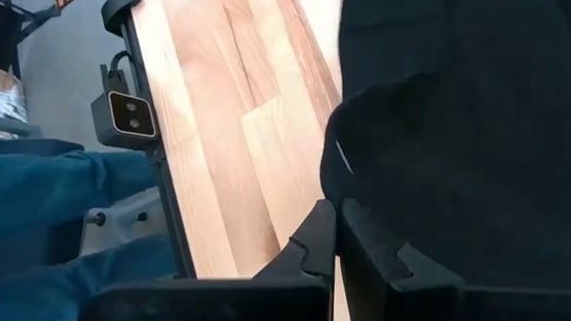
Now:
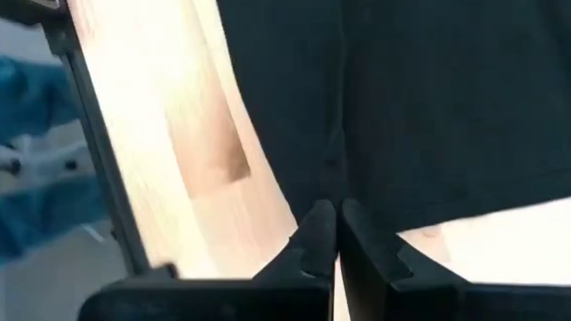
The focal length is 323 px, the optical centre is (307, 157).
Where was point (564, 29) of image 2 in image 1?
[504, 156]
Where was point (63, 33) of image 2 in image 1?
[156, 151]
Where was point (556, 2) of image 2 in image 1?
[496, 137]
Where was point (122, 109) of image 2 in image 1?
[192, 205]
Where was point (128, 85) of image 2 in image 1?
[197, 188]
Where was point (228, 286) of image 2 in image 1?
on the gripper
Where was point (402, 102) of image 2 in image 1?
[388, 208]
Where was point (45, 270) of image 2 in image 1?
hidden
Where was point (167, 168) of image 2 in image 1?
[223, 250]
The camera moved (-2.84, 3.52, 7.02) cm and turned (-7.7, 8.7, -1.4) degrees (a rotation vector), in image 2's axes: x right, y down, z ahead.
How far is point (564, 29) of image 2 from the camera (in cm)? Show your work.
Same point in image 1: (504, 156)
Lens distortion: small
Without the rotation = (504, 156) rotated by (7.7, -8.7, 1.4) degrees = (444, 118)
Parallax in x = 444 - 564 = -120 px
Pixels from centre = 444 - 307 = 137 px
Depth = (focal length * move right - pixels from centre * move ahead) / parallax = (323 * (-2.84) - 137 * 7.02) / (-120) = (-917.32 - 961.74) / (-120) = -1879.06 / (-120) = 15.7 cm
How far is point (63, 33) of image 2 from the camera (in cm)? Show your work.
Same point in image 1: (156, 151)
Lens distortion: small
Without the rotation = (156, 151) rotated by (7.7, -8.7, 1.4) degrees = (89, 100)
Parallax in y = 100 - 33 = 67 px
Pixels from centre = 100 - 157 = -57 px
Depth = (focal length * move down - pixels from centre * move ahead) / parallax = (323 * 3.52 - (-57) * 7.02) / 67 = (1136.96 - (-400.14)) / 67 = 1537.1 / 67 = 22.9 cm
